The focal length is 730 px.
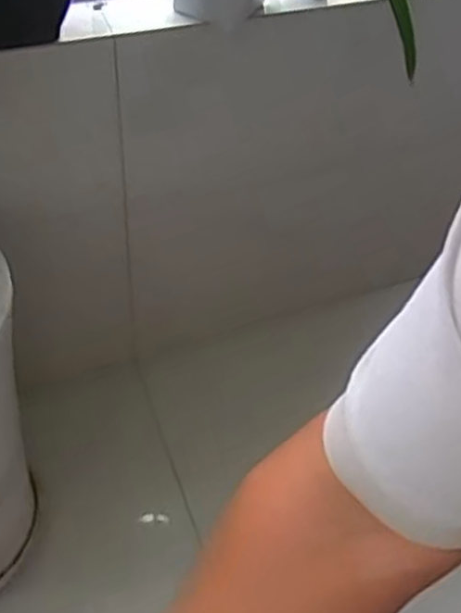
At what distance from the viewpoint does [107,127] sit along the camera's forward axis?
106.0 cm

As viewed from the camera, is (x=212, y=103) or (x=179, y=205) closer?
(x=212, y=103)

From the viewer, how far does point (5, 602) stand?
115.2 centimetres

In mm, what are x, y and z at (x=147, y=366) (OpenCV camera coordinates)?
(-168, 116, 1512)

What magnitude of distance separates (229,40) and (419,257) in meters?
0.707

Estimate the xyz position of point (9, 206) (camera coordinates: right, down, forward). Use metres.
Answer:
(-0.342, -0.157, 1.123)

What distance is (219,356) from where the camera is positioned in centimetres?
154.8

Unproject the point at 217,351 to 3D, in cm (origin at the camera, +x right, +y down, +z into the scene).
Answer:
(-2.7, 8.9, 154.4)

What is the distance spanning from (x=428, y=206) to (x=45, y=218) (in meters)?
0.719

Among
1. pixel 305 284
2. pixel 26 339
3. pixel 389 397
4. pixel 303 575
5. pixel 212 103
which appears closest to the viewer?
pixel 389 397

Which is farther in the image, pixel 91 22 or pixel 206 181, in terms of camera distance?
pixel 206 181

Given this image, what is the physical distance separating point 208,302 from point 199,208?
0.810ft

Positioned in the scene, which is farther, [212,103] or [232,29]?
[212,103]

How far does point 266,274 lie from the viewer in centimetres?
145.6

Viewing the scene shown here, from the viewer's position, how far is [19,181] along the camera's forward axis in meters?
1.091

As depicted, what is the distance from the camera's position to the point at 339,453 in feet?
1.160

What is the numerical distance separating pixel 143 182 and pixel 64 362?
0.432 metres

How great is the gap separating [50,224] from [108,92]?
0.930 feet

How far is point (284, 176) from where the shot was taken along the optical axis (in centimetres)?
126.5

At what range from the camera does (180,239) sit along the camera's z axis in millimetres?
1322

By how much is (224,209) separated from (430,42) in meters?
0.458

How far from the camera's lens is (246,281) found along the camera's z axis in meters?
1.453

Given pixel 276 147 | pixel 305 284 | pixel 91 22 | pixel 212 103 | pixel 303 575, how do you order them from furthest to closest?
pixel 305 284 > pixel 276 147 > pixel 212 103 > pixel 91 22 > pixel 303 575
